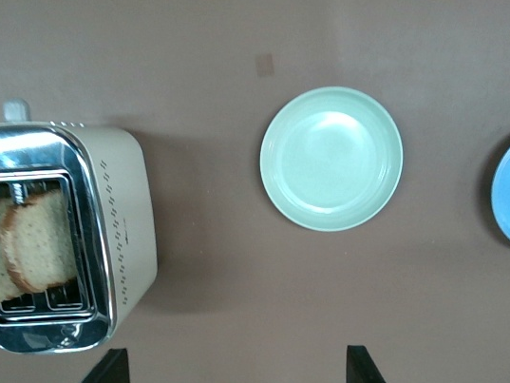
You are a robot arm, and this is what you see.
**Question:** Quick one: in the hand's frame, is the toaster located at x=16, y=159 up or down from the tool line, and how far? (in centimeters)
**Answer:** Up by 10.0 cm

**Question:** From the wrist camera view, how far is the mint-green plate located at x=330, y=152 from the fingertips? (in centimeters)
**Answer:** 40.7 cm

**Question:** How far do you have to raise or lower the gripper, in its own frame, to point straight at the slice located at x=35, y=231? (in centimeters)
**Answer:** Up by 3.0 cm

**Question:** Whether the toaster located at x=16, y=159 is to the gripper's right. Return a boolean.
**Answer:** False

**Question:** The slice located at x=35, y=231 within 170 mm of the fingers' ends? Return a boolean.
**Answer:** False

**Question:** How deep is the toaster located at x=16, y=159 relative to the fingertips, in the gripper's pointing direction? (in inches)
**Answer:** 7.9 in

